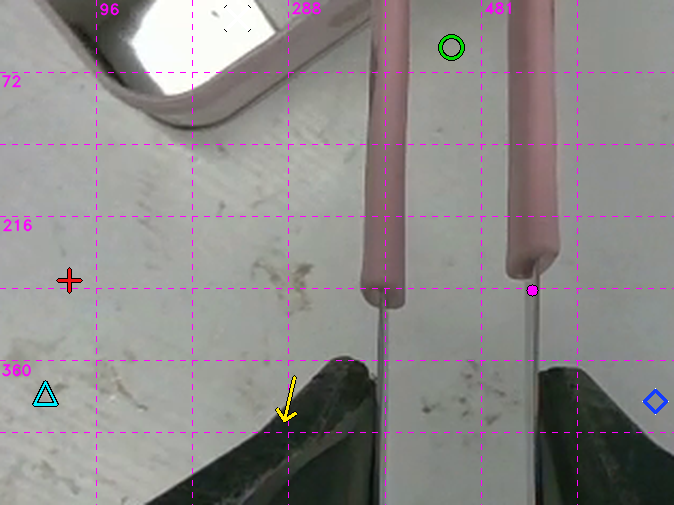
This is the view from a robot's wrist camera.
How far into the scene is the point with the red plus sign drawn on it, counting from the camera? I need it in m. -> 0.282 m
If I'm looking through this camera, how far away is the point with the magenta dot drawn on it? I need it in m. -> 0.274 m
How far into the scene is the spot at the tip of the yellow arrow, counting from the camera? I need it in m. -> 0.113 m
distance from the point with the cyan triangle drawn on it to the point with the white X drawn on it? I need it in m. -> 0.122 m
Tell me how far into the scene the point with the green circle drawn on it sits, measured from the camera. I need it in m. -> 0.280 m
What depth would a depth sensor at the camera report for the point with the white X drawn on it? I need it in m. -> 0.277 m
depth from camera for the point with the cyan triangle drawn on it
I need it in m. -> 0.283 m
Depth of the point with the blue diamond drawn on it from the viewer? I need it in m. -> 0.283 m
